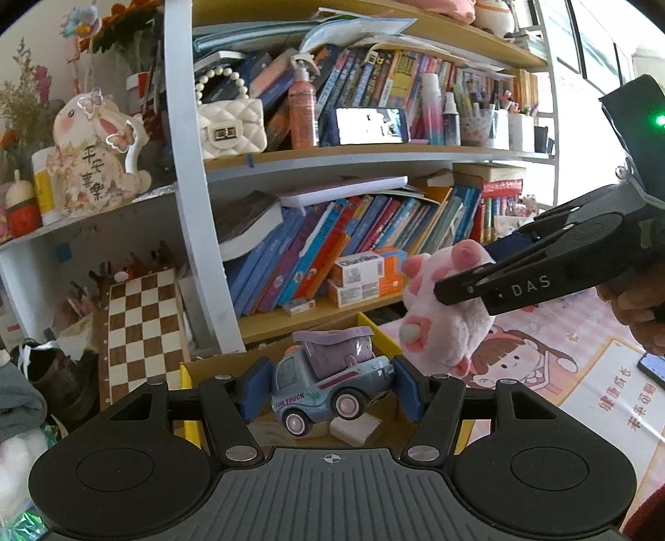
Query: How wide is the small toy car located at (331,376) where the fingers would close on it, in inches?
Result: 2.0 in
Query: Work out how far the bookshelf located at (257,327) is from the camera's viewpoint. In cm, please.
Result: 54.1 cm
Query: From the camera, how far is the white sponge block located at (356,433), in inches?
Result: 13.1 in
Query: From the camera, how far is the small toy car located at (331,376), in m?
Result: 0.122 m
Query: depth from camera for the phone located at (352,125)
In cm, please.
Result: 50.3 cm
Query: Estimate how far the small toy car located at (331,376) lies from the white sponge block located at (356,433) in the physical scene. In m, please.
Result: 0.251 m
